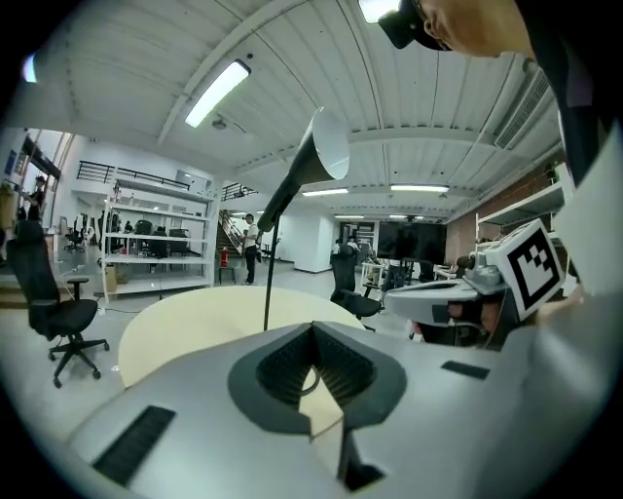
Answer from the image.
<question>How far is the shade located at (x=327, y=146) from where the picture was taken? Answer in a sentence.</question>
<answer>It's about 0.25 meters away.</answer>
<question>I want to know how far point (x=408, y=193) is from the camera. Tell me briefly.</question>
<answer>Close to 3.75 meters.</answer>
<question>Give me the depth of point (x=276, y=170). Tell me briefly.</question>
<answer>Roughly 3.52 meters from the viewpoint.</answer>
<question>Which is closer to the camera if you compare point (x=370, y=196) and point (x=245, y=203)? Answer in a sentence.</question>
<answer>Point (x=370, y=196) is closest.</answer>
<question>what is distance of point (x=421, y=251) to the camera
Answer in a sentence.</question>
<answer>The depth is 2.41 meters.</answer>
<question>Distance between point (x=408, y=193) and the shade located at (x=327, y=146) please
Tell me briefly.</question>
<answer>Looks like 4.71 meters.</answer>
